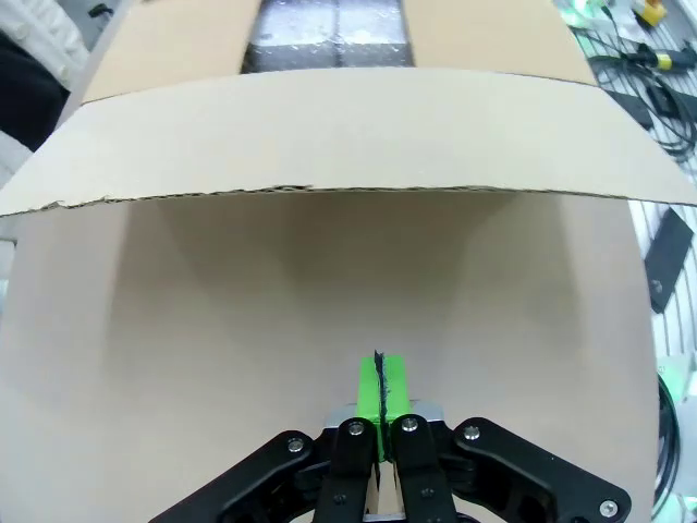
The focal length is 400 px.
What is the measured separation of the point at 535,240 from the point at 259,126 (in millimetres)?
224

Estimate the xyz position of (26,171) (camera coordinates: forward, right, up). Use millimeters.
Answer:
(155, -168, 49)

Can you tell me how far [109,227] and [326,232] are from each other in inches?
7.68

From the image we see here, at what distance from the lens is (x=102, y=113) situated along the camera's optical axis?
0.632 feet

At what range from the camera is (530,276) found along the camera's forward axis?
0.271m

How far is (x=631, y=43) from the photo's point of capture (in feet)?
1.754

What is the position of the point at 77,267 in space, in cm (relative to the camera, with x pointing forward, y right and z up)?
(29.6, -23.8, -0.2)

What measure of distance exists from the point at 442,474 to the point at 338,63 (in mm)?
277

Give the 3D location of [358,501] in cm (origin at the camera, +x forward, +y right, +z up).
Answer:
(7.6, 0.3, -5.2)

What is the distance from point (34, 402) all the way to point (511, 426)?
392mm

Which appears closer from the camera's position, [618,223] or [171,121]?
[171,121]

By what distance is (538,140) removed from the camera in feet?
0.456

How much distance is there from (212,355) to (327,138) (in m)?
0.189

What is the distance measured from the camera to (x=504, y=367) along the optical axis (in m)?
0.251

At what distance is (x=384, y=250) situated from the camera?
284 millimetres

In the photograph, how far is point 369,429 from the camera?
4.01 inches

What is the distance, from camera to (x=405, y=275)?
0.277 m

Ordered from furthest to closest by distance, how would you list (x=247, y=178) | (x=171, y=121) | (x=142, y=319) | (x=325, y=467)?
(x=142, y=319) → (x=171, y=121) → (x=247, y=178) → (x=325, y=467)

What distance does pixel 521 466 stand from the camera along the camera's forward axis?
0.081m

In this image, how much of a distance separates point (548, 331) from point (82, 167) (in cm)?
30.1

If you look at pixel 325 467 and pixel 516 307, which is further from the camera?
pixel 516 307

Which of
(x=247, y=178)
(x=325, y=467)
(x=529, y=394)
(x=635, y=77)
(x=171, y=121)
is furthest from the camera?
(x=635, y=77)

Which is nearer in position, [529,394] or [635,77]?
[529,394]
